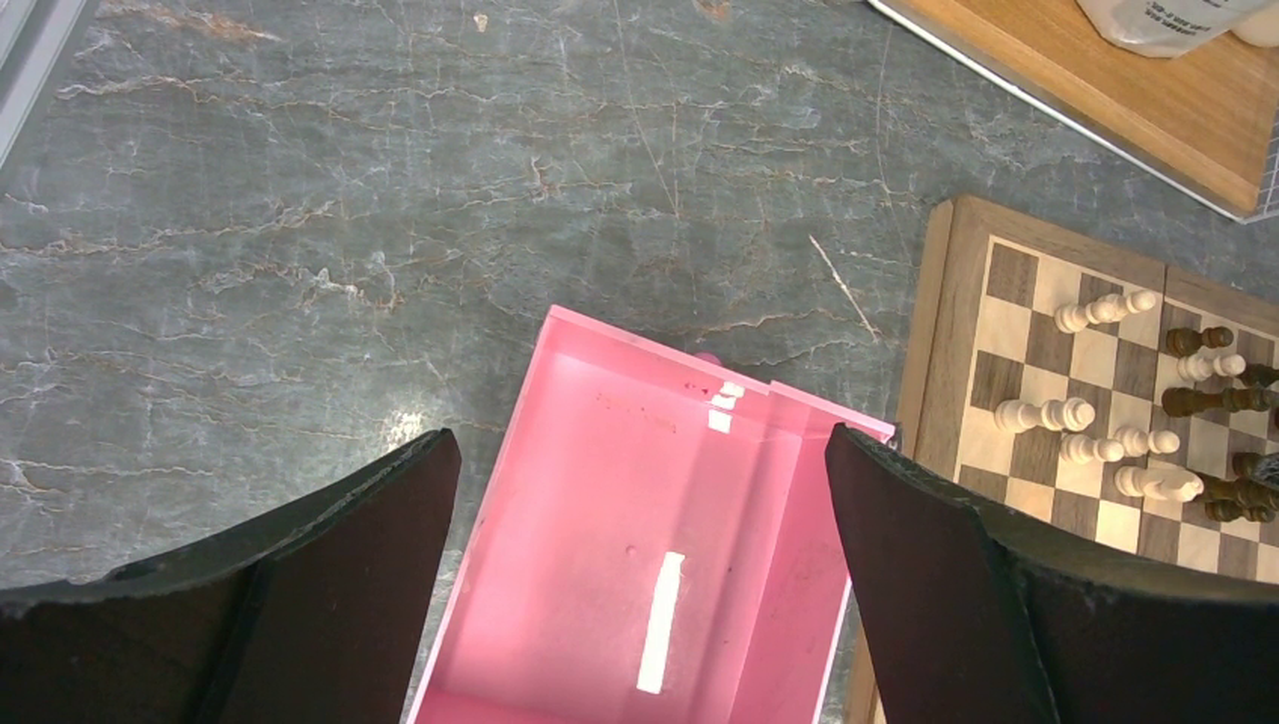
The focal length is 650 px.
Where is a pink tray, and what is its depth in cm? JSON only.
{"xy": [646, 610], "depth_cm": 30.5}
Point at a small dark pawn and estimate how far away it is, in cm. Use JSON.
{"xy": [1183, 340], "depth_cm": 37.1}
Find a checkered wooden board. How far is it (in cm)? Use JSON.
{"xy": [1103, 365], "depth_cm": 36.0}
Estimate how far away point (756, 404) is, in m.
0.28
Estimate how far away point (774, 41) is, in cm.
35.8
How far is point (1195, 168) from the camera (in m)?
0.41
